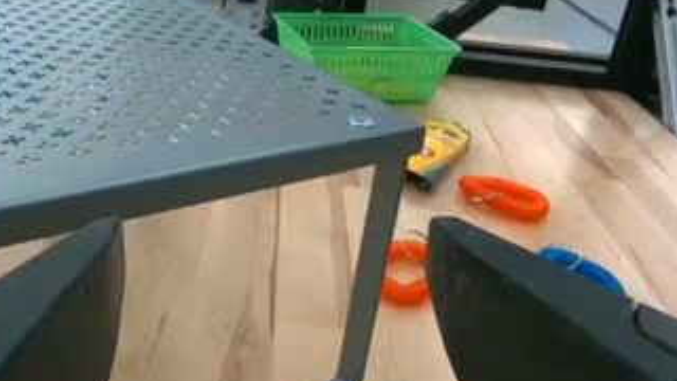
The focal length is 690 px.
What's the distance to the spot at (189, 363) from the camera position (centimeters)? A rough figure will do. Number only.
32
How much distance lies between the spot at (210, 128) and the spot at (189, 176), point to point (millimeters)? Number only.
32
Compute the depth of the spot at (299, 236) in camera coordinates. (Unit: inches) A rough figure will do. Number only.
17
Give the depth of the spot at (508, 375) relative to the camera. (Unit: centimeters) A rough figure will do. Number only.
9
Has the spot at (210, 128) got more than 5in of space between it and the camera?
Yep.
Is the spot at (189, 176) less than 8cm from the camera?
Nope.
